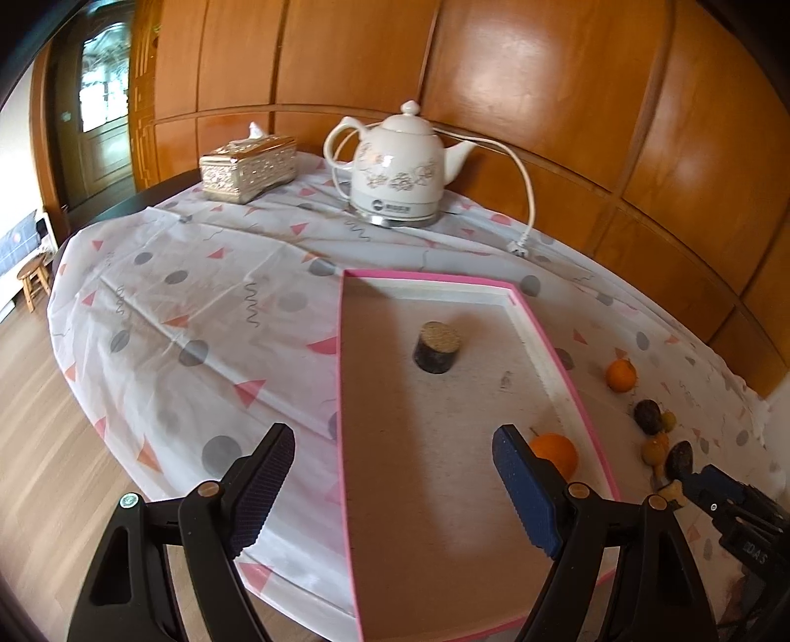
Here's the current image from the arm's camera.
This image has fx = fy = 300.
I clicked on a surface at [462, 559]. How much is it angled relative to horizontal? roughly 1°
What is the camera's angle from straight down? roughly 48°
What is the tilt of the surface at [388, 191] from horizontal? roughly 88°
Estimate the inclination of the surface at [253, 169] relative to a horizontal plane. roughly 90°
